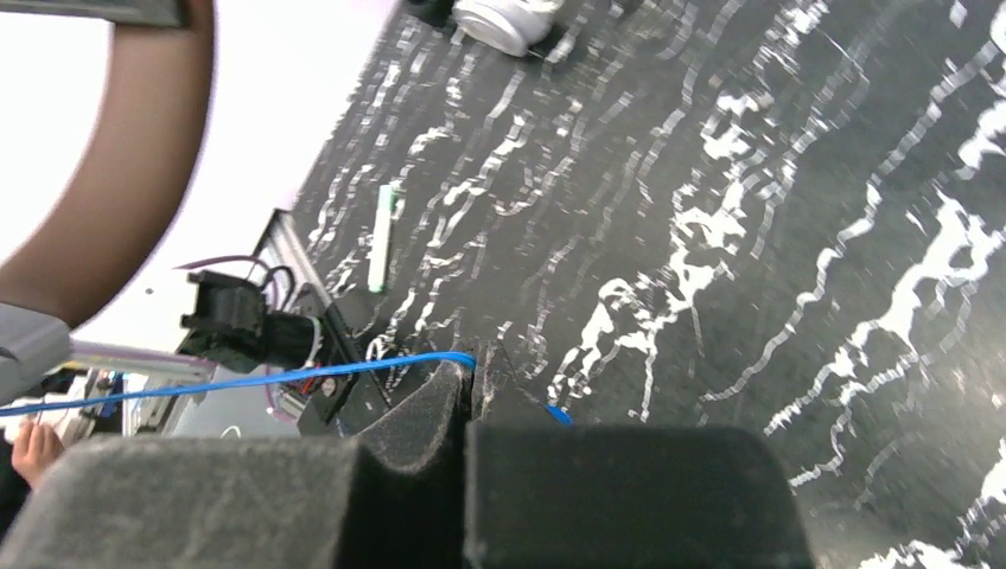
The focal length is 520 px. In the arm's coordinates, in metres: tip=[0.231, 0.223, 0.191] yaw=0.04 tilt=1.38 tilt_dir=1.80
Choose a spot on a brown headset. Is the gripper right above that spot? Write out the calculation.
Brown headset: at (68, 272)
Going straight down, the gripper lands at: (721, 423)
Offset right in the picture ≈ -0.079 m
Offset up in the picture ≈ 0.022 m
Picture right, in the arm's axes = (cos(yaw), sin(yaw)) = (cos(0.04), sin(0.04)) = (0.999, 0.040)
Picture up, in the arm's axes = (-sin(yaw), cos(yaw)) = (-0.040, 0.999)
Move = offset right * picture right + offset up * picture up = -0.079 * (0.999, 0.040) + 0.022 * (-0.040, 0.999) = (-0.080, 0.019) m
New position = tip + move = (0.231, 0.223) + (-0.080, 0.019) = (0.151, 0.242) m
Distance to move = sqrt((-0.080)^2 + 0.019^2) = 0.082 m
Lined up (within 0.02 m)? 0.082 >= 0.02, so no
